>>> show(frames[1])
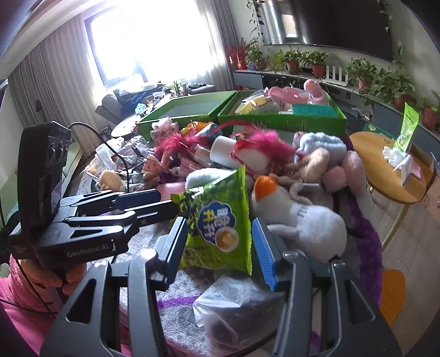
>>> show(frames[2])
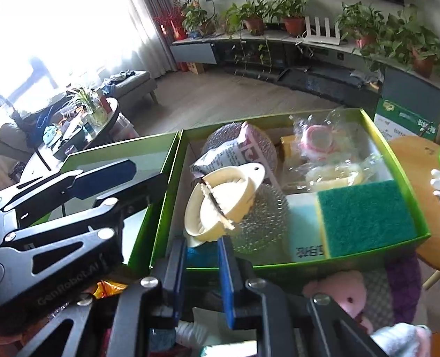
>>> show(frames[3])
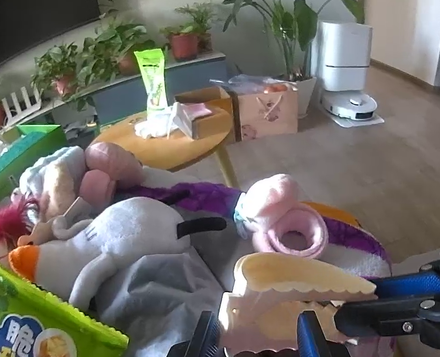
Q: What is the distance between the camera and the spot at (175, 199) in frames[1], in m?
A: 0.2 m
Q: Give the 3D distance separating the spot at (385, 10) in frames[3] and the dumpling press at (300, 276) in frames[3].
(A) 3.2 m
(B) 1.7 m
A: (A)
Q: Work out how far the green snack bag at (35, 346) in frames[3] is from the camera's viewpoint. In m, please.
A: 0.1 m
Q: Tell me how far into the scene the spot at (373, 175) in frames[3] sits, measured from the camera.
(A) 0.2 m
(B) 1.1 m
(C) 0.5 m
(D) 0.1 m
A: (B)
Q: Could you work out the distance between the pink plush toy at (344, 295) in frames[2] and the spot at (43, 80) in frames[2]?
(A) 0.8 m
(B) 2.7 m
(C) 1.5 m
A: (B)
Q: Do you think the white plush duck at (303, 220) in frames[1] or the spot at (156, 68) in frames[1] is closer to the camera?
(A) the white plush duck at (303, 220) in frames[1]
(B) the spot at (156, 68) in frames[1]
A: (A)
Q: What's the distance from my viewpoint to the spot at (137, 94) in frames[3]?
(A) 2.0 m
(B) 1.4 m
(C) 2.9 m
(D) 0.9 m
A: (B)
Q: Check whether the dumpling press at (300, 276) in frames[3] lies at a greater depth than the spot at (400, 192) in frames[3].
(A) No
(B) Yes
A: (A)
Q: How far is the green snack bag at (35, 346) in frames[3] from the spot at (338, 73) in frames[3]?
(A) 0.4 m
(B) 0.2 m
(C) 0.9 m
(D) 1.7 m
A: (D)
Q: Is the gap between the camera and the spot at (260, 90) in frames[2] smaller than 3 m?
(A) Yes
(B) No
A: (A)
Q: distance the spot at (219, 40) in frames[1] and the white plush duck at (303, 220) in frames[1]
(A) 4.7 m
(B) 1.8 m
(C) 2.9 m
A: (C)
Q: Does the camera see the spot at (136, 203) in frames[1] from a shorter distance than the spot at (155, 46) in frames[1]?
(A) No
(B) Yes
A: (B)
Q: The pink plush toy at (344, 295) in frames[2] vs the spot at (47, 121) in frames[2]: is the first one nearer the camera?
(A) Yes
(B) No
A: (A)
